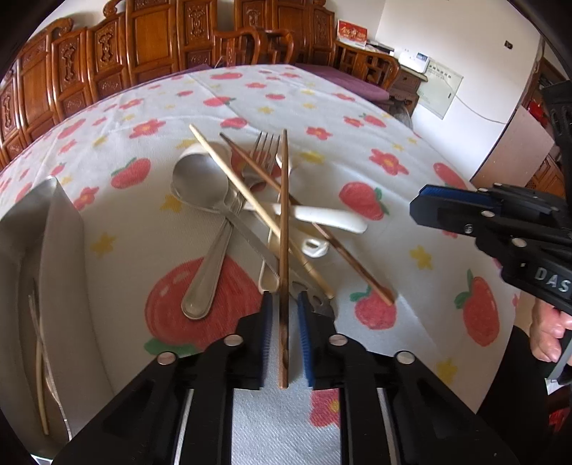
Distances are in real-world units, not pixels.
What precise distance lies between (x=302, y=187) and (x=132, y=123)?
0.953 ft

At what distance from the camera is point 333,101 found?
1.164ft

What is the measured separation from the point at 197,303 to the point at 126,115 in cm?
37.0

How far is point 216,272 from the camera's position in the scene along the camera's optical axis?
0.14m

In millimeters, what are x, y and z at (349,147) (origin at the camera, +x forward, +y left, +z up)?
(253, -80, 122)

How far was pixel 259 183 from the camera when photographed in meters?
0.19

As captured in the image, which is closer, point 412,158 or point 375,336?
point 375,336

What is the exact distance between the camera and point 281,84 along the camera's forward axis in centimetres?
38.1

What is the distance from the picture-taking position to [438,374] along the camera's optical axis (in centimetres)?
11.4

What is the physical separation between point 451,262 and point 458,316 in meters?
0.06

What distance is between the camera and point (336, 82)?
749 millimetres

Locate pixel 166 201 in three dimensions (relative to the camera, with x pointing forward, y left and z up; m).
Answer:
(0.166, 0.102, 0.036)

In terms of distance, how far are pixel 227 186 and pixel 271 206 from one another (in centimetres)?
4.1

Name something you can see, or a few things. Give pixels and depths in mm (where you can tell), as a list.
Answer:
- metal tray (61, 233)
- dark chopstick (284, 215): 150 mm
- white ceramic spoon (322, 215): 150 mm
- fork (251, 179): 181 mm
- metal spoon (204, 186): 157 mm
- pale chopstick (39, 358)

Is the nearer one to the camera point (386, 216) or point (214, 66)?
point (386, 216)

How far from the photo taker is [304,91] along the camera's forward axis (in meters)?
0.36

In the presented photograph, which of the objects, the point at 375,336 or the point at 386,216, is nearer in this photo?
the point at 375,336

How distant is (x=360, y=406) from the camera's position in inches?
1.83
